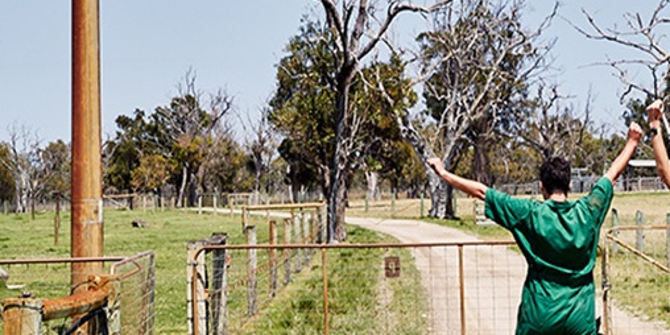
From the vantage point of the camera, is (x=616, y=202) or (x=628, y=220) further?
(x=616, y=202)

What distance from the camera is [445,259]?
2794cm

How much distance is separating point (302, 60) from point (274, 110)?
14.7m

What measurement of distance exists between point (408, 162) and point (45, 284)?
164 ft

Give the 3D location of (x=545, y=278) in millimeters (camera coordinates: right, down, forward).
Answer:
(1157, 614, 6778)

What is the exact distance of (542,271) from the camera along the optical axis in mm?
6783

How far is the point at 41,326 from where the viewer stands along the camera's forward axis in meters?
7.19

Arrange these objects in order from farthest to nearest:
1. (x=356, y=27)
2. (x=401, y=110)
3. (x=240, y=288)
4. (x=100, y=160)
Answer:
(x=401, y=110) → (x=356, y=27) → (x=240, y=288) → (x=100, y=160)

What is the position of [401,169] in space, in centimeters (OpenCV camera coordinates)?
(367, 11, 6836)

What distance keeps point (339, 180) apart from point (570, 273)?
30078 mm

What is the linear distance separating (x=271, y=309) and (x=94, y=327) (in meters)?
10.3

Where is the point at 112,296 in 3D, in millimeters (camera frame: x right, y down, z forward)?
(-1577, 915, 8994)

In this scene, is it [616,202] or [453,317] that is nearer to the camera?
[453,317]

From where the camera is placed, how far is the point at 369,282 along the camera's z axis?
23.0 m

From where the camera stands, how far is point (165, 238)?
144ft

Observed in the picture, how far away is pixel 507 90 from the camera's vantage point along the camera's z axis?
209ft

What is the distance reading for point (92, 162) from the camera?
39.7ft

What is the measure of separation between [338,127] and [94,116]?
78.5ft

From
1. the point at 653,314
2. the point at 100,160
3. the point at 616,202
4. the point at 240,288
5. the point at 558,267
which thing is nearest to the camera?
the point at 558,267

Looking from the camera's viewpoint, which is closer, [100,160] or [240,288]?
[100,160]

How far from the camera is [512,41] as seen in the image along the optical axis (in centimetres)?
5897

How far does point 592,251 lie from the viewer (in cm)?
676

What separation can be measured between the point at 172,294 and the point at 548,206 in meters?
15.4
